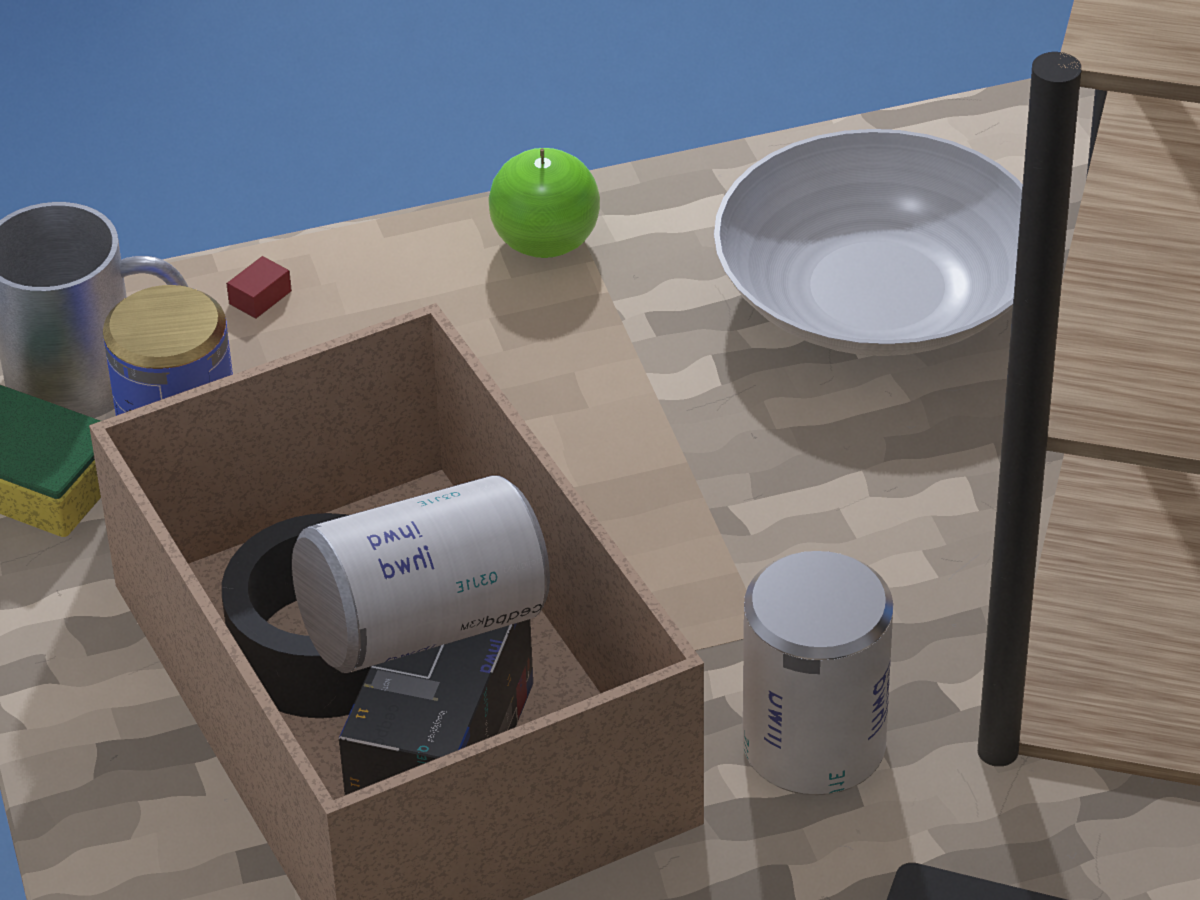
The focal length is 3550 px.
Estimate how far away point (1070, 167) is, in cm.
155.5
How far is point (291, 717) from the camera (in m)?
1.852
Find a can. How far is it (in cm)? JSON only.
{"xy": [420, 573], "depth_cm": 172.1}
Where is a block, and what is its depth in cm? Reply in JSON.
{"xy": [259, 287], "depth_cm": 207.8}
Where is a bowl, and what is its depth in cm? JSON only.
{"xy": [873, 240], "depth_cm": 211.8}
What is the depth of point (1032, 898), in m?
1.744
